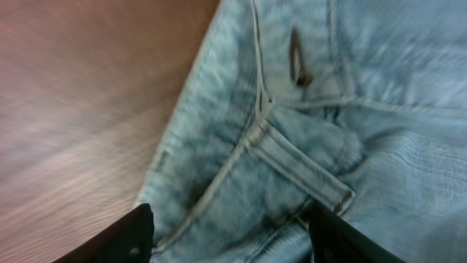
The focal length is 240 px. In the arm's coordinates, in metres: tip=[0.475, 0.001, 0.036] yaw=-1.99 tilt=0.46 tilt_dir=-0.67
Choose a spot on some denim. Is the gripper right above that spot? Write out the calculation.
Denim: pixel (349, 142)
Going straight down, the gripper lands at: (223, 189)
Error right in the picture ≈ 0.079 m
Error up in the picture ≈ 0.026 m
Picture right, in the arm's axes = (cos(yaw), sin(yaw)) = (cos(-1.99), sin(-1.99)) = (-0.407, -0.913)
Picture up, in the arm's axes = (-sin(yaw), cos(yaw)) = (0.913, -0.407)
Move = error right * picture right + error up * picture up = 0.079 * (-0.407, -0.913) + 0.026 * (0.913, -0.407) = (-0.008, -0.083) m
New position = tip + move = (0.475, 0.001) + (-0.008, -0.083) = (0.467, -0.082) m
Distance to move = sqrt((-0.008)^2 + (-0.083)^2) = 0.083 m
Lined up (within 0.02 m)? 0.083 >= 0.02, so no
